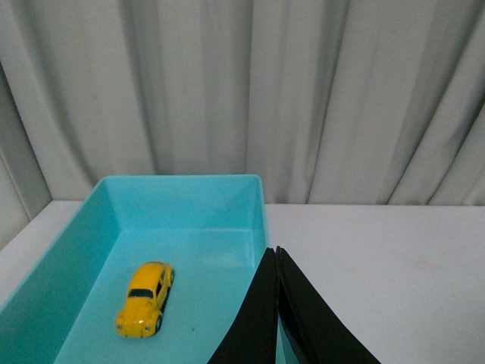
how long the glossy yellow beetle toy is?
A. 3.1 centimeters
B. 5.3 centimeters
C. 15.5 centimeters
D. 9.1 centimeters
Answer: D
To grasp the glossy yellow beetle toy, what opening width is needed?
A. 4.5 centimeters
B. 2.2 centimeters
C. 9.1 centimeters
Answer: A
